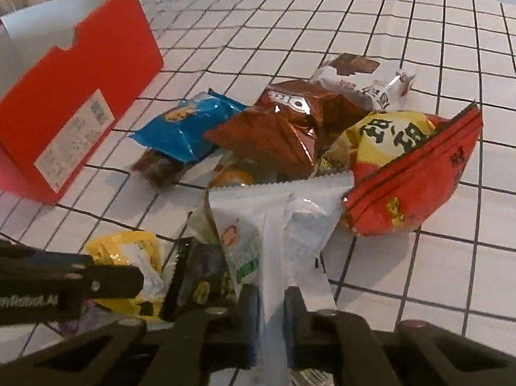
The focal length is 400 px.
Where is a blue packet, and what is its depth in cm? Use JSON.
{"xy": [177, 131], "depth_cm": 27.2}
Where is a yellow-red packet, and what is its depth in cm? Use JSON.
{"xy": [135, 248], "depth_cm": 22.8}
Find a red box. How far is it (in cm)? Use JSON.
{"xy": [20, 114], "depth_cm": 25.2}
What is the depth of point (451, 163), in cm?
19.8
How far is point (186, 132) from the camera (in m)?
0.274
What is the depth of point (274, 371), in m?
0.112
